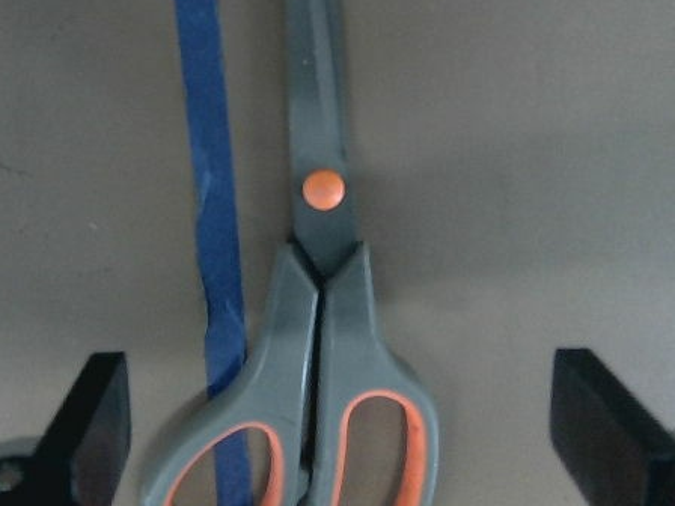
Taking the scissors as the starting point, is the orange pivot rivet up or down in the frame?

up

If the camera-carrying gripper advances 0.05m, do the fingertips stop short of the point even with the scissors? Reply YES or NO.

NO

